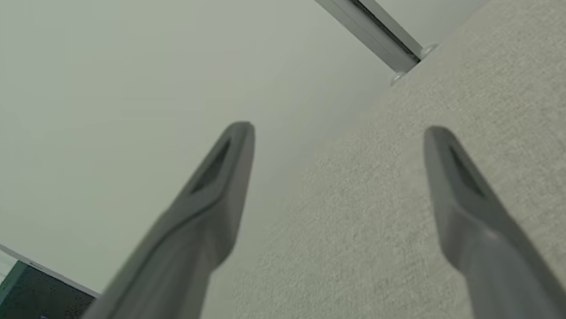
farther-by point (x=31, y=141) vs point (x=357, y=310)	26.2 inches
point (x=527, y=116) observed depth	9.4 inches
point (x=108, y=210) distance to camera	40.7 inches
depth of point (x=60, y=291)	83.4 inches
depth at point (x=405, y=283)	9.8 inches
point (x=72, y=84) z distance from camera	32.8 inches
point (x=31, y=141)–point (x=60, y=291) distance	55.6 inches
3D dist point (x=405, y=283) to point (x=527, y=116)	4.8 inches
